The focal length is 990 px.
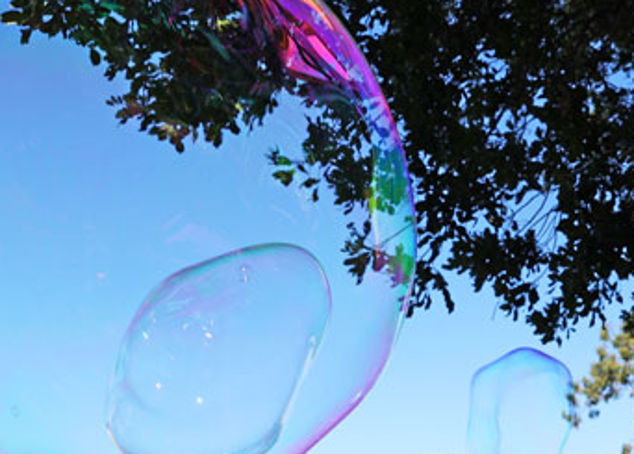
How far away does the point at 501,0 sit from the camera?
746 centimetres

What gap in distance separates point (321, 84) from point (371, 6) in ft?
11.4

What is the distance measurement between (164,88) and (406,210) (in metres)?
1.42

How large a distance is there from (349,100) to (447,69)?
358 cm

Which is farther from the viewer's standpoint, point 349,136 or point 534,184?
point 534,184

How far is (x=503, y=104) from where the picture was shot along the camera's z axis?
7.85 meters

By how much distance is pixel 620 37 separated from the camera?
812 cm

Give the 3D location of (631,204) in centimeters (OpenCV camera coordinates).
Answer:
(261, -18, 828)

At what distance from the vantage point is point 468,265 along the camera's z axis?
26.7 ft

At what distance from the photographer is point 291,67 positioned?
418 centimetres

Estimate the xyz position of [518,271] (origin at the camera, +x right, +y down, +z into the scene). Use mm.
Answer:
(1643, 369, 8096)

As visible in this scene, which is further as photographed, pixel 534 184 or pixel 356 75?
pixel 534 184

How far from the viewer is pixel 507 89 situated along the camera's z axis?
7.84 metres

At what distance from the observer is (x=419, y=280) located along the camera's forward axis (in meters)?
8.17

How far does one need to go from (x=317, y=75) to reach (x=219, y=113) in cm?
57

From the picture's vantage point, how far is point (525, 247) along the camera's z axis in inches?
322

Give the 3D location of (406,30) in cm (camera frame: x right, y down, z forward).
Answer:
(65, -141, 729)

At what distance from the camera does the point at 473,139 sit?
299 inches

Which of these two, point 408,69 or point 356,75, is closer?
point 356,75

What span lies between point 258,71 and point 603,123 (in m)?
4.91

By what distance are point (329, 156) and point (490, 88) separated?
13.2 ft
